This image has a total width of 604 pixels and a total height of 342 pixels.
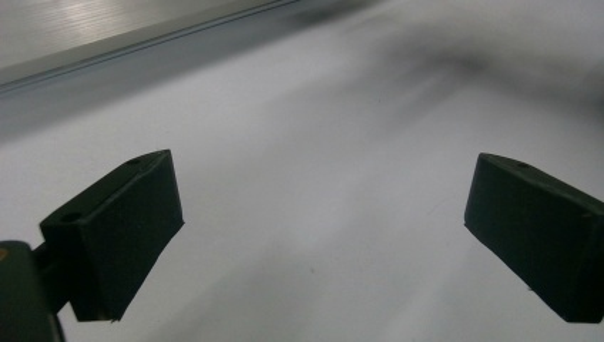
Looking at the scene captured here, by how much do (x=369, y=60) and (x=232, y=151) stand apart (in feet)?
0.454

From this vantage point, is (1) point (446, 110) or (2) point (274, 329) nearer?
(2) point (274, 329)

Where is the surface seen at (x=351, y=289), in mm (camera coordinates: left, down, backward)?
(-21, 51, -133)

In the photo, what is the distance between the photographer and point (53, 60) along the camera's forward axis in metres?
0.187

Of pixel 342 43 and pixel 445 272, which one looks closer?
pixel 445 272

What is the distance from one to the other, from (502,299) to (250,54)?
21.5 cm

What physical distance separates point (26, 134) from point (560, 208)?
23.1 cm

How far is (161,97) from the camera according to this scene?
194 mm

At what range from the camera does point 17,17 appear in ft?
0.677

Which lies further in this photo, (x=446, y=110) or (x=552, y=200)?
(x=446, y=110)

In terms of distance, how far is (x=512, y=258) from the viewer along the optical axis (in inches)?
3.13

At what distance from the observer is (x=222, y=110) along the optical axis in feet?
0.633

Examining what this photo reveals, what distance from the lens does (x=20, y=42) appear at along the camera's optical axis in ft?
0.623

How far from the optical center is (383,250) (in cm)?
14.6

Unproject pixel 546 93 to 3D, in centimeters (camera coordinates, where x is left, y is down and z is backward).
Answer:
(-19.1, -6.1, -24.0)

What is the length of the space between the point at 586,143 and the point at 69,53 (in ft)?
1.123

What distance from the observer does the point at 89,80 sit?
19.7 cm
